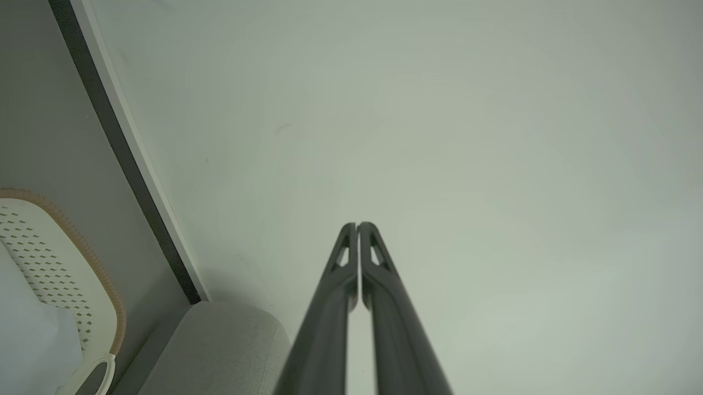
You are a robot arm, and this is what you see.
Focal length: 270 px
the camera and point (523, 239) less than 53 in apart?
Answer: Yep.
Guess how far point (550, 249) is from the lens. (in inches)
Answer: It's roughly 27.2 in from the lens.
Give me the range from the camera to point (413, 148). (in inches)
Answer: Close to 22.0 in.
